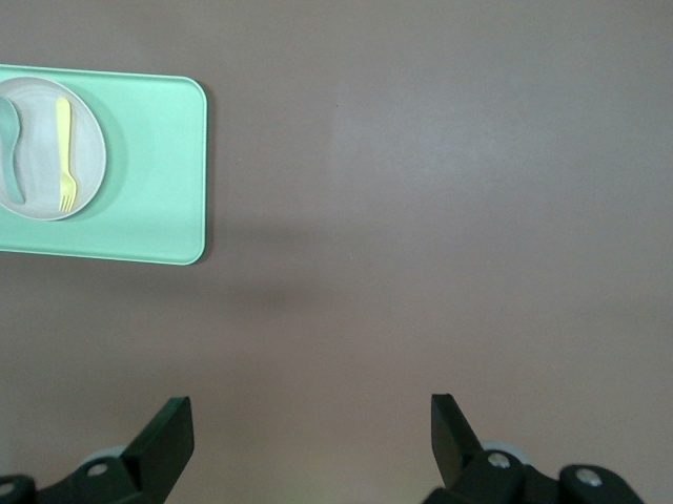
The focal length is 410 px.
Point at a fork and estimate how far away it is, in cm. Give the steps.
Pixel: (64, 112)
Opposite edges: (64, 97), (68, 211)
Apparent size = √((68 - 64)² + (211 - 97)²) = 114 px
True size ≈ 16.0 cm
Distance from the camera = focal length × true size / apparent size = 410 × 16.0 / 114 = 57.5 cm
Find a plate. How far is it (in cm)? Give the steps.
Pixel: (34, 95)
Opposite edges: (53, 81), (53, 219)
Apparent size = 219 - 81 = 138 px
True size ≈ 19.5 cm
Distance from the camera = focal length × true size / apparent size = 410 × 19.5 / 138 = 57.9 cm
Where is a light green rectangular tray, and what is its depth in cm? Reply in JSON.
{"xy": [145, 214], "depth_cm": 59.6}
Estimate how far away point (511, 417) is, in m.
0.62
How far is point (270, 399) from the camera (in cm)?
63.9
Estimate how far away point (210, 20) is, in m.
0.55
